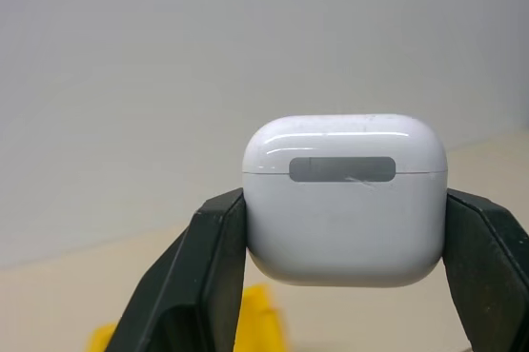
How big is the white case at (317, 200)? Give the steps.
Real size ≈ 4.7 cm
Endpoints: (246, 200), (445, 200)
Size in pixels = 445 - 246 = 199 px
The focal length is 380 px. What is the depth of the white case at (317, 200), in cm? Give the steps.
Distance = focal length · real size / size in pixels = 380 · 4.7 / 199 = 9.0 cm
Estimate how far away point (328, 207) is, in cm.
8.8
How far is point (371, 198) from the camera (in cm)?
8.6
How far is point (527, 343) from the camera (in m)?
0.062
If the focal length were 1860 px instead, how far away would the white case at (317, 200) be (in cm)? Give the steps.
Distance = focal length · real size / size in pixels = 1860 · 4.7 / 199 = 43.9 cm
